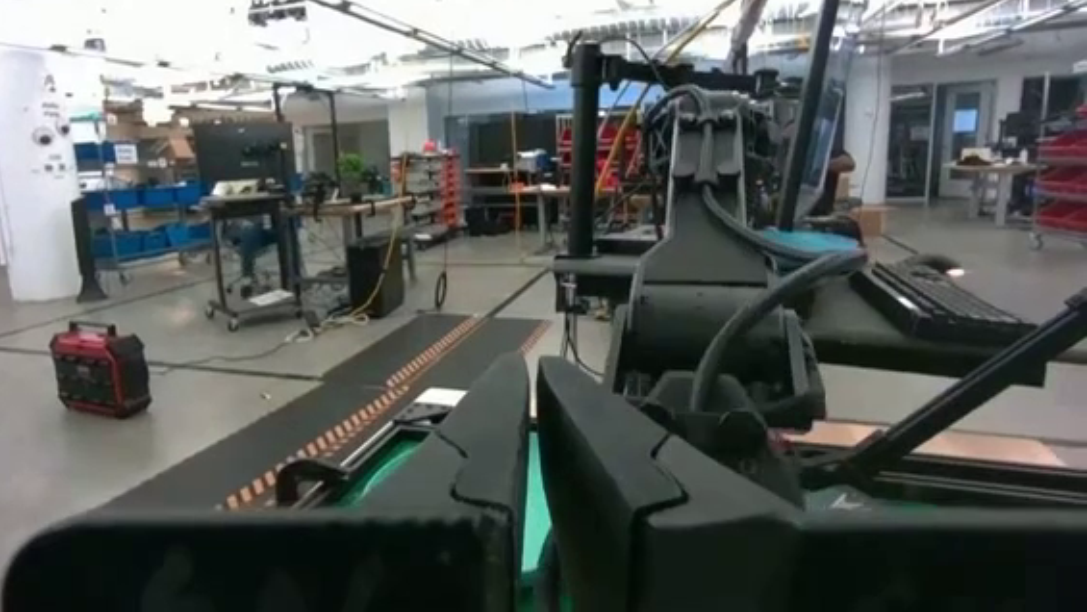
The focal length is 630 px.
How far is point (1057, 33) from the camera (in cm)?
513.2
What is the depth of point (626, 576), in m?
0.062
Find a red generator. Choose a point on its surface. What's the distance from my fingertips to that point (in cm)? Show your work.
Where the fingertips would meet: pixel (534, 380), depth ≈ 11.0 cm
Red generator: pixel (97, 355), depth ≈ 304.7 cm
Forward = object depth − fingertip depth = 304.7 − 11.0 = 293.7 cm
Right of the fingertips ≈ -188.3 cm
Down from the fingertips ≈ 39.2 cm
Distance = √(forward² + right² + down²) = √(293.7² + (-188.3)² + 39.2²) = 351.1 cm
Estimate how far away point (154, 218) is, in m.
5.497
